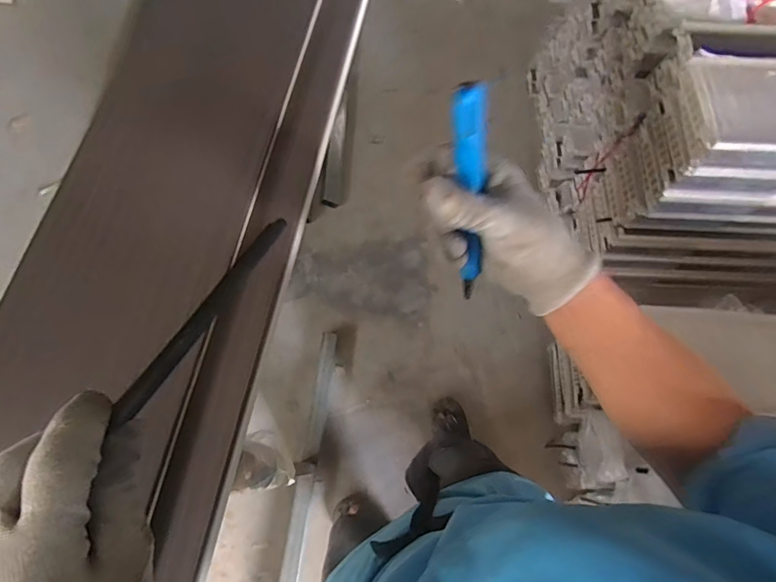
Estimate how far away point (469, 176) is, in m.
0.304
